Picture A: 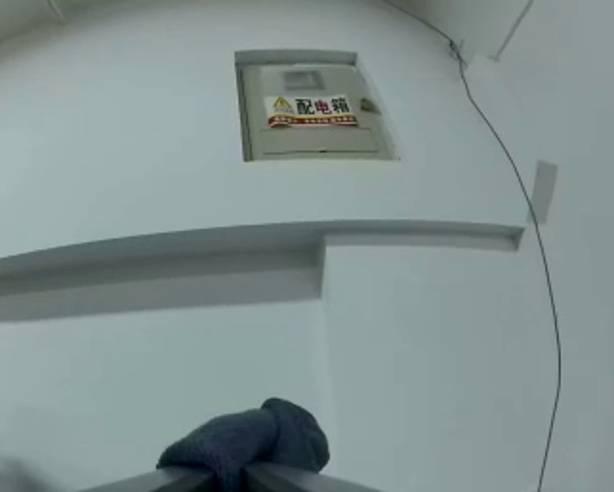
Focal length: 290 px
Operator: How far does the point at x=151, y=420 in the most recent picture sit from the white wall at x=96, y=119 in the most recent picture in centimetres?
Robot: 98.1
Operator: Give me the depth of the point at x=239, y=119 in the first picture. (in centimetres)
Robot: 86.0
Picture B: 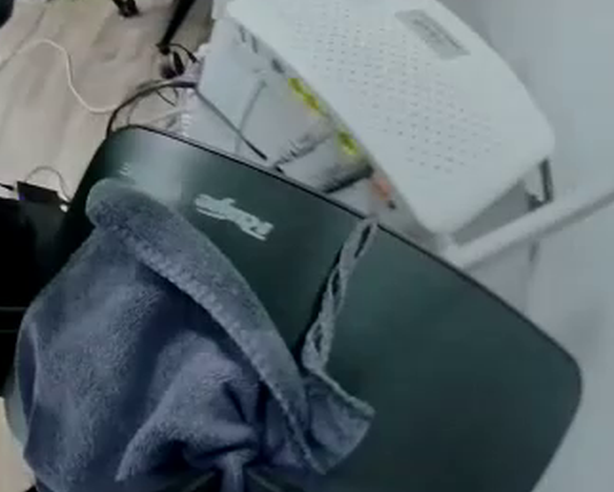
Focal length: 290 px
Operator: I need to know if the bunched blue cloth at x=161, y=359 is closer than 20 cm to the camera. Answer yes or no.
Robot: yes
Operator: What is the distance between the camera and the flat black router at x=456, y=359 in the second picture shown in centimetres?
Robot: 10.3
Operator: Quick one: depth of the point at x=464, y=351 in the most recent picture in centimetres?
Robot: 10.4
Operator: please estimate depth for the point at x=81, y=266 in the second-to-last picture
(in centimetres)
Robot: 71.5
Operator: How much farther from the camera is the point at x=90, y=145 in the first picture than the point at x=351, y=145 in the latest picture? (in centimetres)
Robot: 59.9
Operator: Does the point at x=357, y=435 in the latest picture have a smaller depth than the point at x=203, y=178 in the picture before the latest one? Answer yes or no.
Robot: yes
